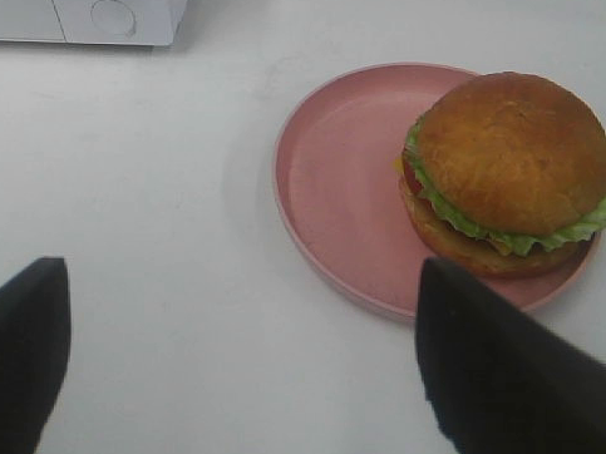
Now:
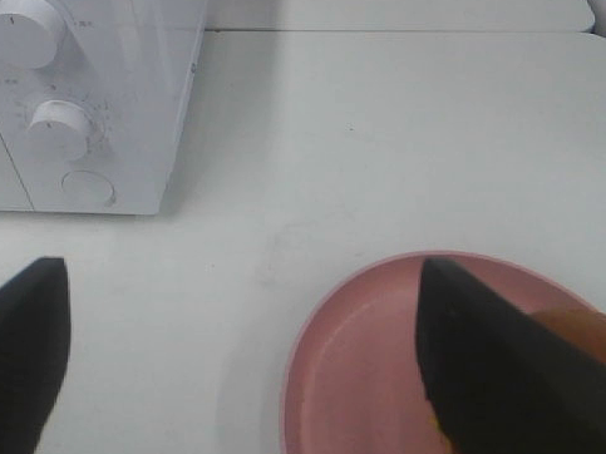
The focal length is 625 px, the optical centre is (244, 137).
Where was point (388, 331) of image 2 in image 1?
[362, 126]
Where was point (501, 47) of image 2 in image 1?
out of view
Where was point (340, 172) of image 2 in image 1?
[329, 20]
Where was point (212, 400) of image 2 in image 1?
[218, 172]
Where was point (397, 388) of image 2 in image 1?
[367, 162]
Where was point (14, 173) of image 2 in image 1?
[50, 3]
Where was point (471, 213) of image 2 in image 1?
[438, 48]
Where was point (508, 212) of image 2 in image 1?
[470, 47]
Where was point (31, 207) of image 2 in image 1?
[64, 39]
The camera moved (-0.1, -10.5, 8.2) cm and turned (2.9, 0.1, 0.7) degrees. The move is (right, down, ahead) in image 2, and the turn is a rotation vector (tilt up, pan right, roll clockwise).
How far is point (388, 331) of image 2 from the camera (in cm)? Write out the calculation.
In image 1: (362, 126)
Lens distortion: small
Corrected for the turn = (362, 126) rotated by (-2.9, -0.1, -0.7) degrees = (361, 156)
Shift in y = 156 - 331 = -175 px
Pixels from centre = 156 - 137 = 19 px
Depth = (focal length · move down - pixels from centre · move ahead) / shift = (625 · (-10.5) - 19 · 8.2) / (-175) = (-6562.5 - 155.8) / (-175) = -6718.3 / (-175) = 38.4 cm
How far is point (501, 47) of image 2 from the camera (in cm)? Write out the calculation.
In image 1: out of view, so can't triangulate
Estimated depth ≈ 59.5 cm
